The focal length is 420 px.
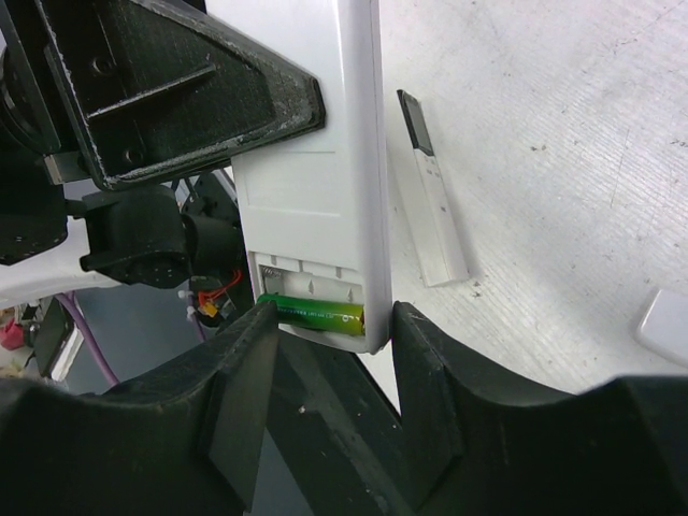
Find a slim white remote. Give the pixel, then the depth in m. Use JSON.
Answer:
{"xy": [430, 195], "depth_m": 0.302}

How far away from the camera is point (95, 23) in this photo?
0.137 m

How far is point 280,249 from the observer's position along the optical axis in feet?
0.453

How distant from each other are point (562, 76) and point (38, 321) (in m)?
0.894

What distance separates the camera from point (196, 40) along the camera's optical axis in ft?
0.395

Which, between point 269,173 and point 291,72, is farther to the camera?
point 269,173

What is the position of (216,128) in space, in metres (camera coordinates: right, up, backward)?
(-0.038, 0.039, -0.127)

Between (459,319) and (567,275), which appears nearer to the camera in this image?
(567,275)

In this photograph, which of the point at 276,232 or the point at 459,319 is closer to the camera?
the point at 276,232

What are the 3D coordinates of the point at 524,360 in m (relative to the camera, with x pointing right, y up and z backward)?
(0.123, -0.070, -0.284)

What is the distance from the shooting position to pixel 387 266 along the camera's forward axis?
127mm

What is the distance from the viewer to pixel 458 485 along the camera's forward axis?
0.070 m

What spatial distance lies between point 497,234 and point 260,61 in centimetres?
23.2

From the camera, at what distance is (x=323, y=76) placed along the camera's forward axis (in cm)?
10.9

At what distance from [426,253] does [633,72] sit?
0.549ft

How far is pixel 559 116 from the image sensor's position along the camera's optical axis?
0.912 ft

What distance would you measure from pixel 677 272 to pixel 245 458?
257 mm

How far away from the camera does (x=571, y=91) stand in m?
0.274
